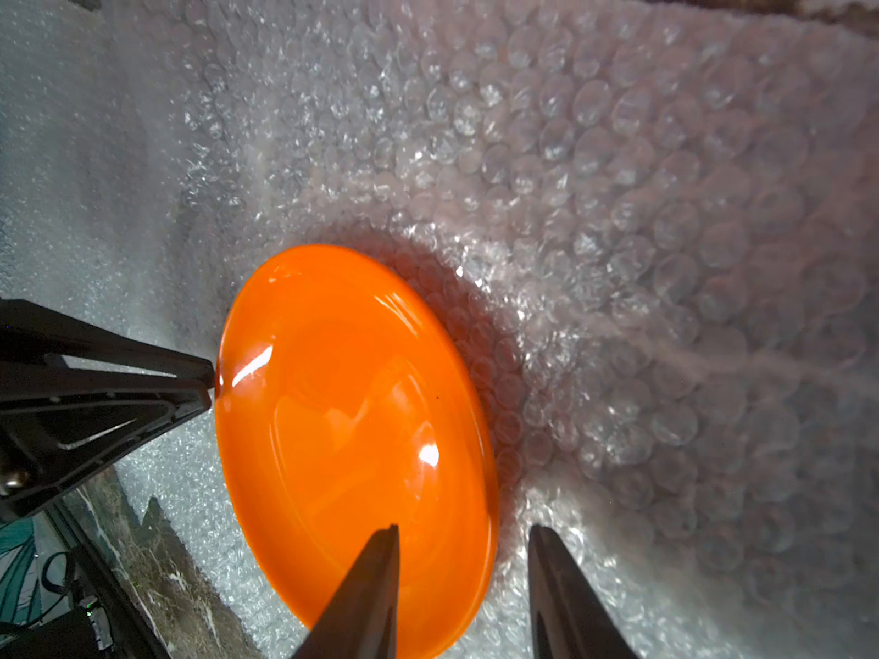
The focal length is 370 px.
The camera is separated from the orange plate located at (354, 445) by 5.7 inches.
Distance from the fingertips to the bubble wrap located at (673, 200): 3.9 inches.
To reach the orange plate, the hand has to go left.
